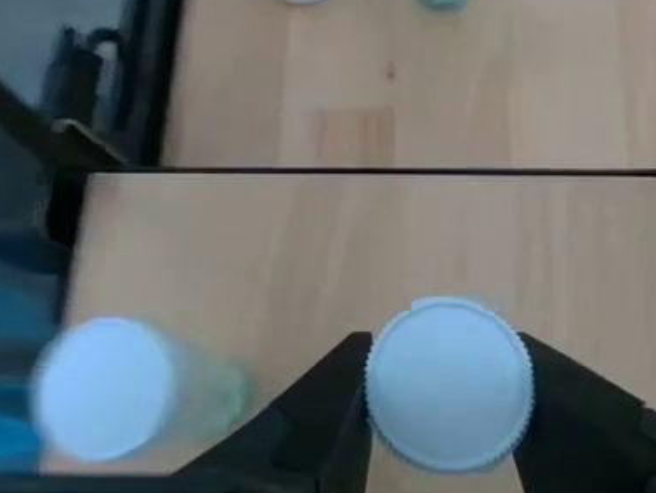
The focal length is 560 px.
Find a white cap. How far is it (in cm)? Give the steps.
Position in the image: (401, 436)
Endpoints: (449, 297), (449, 473)
Size in the image = 473 - 297 = 176 px
Real size ≈ 2.7 cm
Distance = focal length * real size / size in the image = 560 * 2.7 / 176 = 8.6 cm
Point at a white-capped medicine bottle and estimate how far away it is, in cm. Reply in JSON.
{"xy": [448, 382], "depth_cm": 8.8}
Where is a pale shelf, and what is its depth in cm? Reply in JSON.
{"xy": [611, 262], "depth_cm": 16.8}
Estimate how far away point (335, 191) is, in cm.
17.8
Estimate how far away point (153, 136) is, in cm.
23.7
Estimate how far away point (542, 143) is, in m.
0.23
